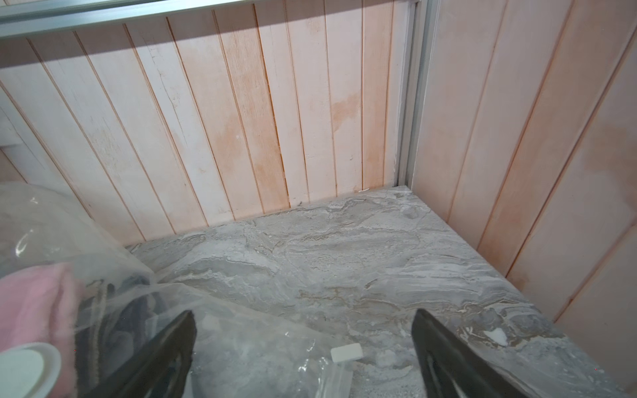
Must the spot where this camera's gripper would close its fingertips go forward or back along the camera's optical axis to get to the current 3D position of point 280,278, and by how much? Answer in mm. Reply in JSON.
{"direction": "forward", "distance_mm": 267}

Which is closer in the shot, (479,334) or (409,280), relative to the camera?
(479,334)

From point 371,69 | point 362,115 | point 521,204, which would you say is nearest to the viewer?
point 521,204

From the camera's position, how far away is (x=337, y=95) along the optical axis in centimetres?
44.0

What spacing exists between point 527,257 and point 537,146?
0.145 m

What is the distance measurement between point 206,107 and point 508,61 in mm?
470

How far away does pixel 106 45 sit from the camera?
35.8 centimetres

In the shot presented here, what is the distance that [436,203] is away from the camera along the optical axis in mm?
469

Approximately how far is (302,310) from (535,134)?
367 mm

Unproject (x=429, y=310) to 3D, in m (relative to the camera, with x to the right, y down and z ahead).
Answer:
(0.161, 0.138, 0.289)

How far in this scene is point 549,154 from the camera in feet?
0.868

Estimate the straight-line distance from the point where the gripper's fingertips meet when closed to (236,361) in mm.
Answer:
242

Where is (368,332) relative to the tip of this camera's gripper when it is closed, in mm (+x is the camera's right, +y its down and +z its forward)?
(78, 108, 184)

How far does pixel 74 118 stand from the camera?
40.3 centimetres

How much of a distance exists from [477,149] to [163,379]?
44.6 centimetres

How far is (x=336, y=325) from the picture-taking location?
290mm

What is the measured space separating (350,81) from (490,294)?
391mm

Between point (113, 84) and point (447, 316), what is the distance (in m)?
0.615

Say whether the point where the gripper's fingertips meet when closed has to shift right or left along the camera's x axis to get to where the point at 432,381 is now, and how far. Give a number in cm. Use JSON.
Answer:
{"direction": "right", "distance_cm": 4.4}

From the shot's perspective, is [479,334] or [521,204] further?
[521,204]

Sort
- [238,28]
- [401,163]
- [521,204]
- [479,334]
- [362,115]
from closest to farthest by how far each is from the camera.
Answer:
[479,334] < [521,204] < [238,28] < [362,115] < [401,163]

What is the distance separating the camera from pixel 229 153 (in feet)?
1.522

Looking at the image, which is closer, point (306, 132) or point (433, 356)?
point (433, 356)

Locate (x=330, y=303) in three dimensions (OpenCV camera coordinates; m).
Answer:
(0.036, 0.142, 0.316)

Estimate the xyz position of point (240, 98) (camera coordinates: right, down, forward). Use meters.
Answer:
(-0.124, -0.174, 0.423)

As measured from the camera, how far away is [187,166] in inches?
18.31

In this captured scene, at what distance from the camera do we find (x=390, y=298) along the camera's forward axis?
1.015 feet
